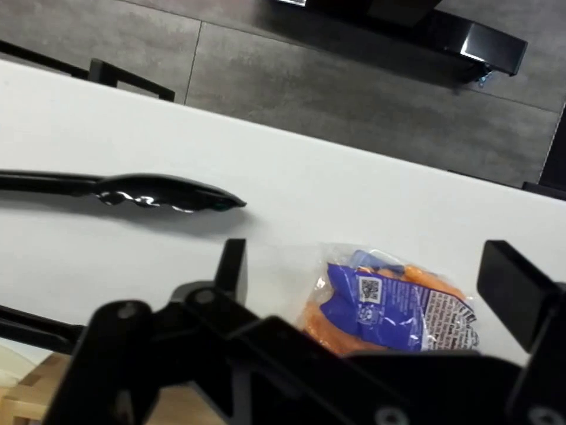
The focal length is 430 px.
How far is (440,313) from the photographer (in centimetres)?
23.5

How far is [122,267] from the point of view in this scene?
0.853ft

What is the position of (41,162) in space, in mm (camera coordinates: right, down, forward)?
(-140, -29, 250)

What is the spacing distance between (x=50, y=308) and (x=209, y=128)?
148mm

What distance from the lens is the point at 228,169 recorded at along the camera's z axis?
250mm

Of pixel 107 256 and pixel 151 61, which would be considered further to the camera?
pixel 151 61

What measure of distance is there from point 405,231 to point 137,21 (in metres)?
0.998

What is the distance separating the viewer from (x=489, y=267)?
0.153m

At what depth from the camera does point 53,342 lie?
243 millimetres

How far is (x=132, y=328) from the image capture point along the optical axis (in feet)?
0.331

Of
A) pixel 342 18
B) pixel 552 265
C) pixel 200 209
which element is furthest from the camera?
pixel 342 18

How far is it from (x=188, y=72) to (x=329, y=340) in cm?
93.8

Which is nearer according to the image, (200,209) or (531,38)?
(200,209)

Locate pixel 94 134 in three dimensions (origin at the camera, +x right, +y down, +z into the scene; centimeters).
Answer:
(-10.8, -4.5, 24.7)

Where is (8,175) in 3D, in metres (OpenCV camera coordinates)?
(-0.149, -0.020, 0.234)

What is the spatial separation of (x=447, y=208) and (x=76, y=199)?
0.217 metres

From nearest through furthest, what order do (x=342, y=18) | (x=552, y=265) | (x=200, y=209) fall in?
(x=200, y=209)
(x=552, y=265)
(x=342, y=18)

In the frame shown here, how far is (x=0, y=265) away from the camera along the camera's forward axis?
0.260 m

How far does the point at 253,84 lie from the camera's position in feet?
3.424

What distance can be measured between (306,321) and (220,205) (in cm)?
8.3

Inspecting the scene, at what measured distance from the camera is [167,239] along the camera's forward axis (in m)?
0.257

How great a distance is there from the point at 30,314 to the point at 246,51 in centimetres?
90.1

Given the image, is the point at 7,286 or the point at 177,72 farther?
the point at 177,72
